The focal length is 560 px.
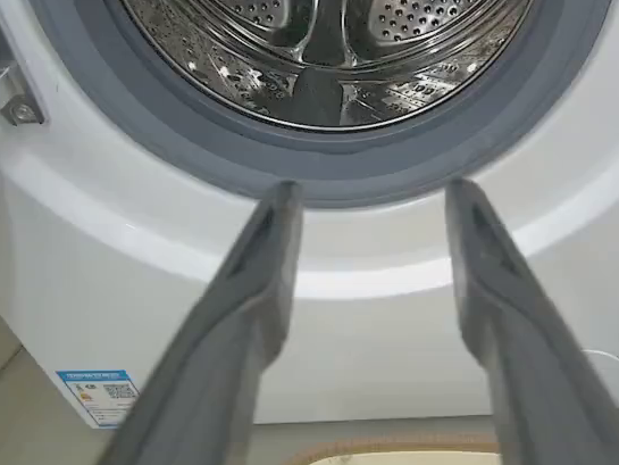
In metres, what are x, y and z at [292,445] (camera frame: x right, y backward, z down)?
(-0.018, -0.619, 0.222)

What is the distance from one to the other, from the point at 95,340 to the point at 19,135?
8.20 inches

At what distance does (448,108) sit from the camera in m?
0.41

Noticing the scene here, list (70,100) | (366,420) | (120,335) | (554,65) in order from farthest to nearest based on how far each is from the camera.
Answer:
(366,420), (120,335), (70,100), (554,65)

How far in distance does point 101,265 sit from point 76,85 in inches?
5.83

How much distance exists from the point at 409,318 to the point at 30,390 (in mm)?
516

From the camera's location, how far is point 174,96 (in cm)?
42.3

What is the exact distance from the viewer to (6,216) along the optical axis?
1.399ft

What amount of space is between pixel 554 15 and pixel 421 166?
133mm

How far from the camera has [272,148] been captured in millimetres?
443

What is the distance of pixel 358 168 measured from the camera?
1.343ft

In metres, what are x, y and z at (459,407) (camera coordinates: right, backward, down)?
(0.151, -0.571, 0.178)

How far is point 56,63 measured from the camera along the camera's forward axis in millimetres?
357

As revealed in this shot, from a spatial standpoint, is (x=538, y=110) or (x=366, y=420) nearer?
(x=538, y=110)

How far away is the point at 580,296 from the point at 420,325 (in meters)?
0.13

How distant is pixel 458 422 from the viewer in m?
0.59

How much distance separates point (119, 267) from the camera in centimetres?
45.5

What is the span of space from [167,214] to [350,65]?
40.5 centimetres

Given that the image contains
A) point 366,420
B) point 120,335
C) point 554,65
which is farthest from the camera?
point 366,420

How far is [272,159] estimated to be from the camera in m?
0.42

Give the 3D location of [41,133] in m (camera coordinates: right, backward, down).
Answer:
(-0.183, -0.395, -0.068)

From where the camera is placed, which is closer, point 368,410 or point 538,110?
point 538,110
